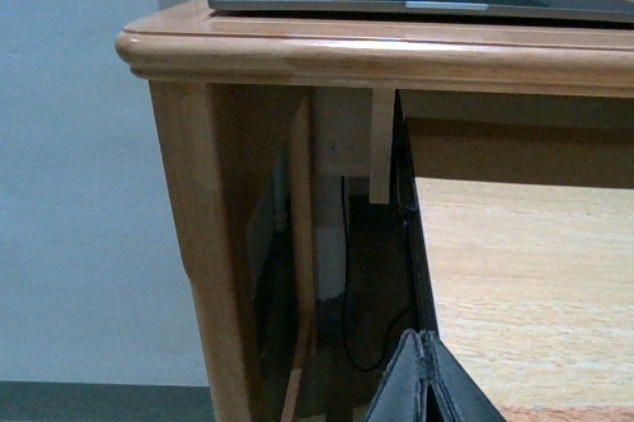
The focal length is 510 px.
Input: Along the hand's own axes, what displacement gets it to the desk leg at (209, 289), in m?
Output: Left by 0.128 m, down by 0.145 m and forward by 0.228 m.
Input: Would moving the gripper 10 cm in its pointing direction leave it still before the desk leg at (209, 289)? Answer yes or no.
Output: Yes.
